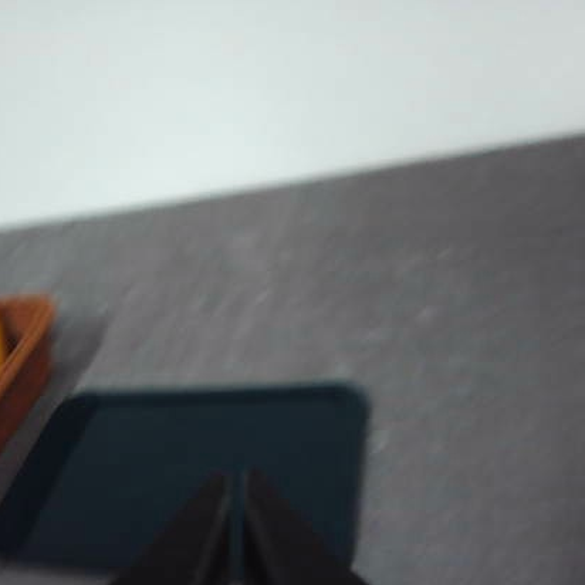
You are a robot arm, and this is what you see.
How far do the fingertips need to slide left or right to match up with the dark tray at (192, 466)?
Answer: left by 3.0cm
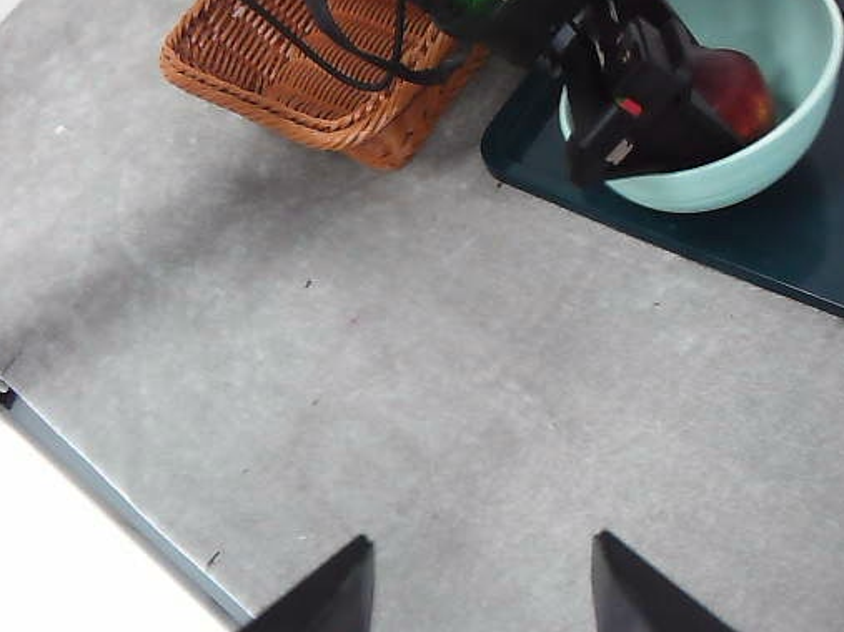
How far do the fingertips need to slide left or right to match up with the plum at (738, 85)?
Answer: right by 10.6cm
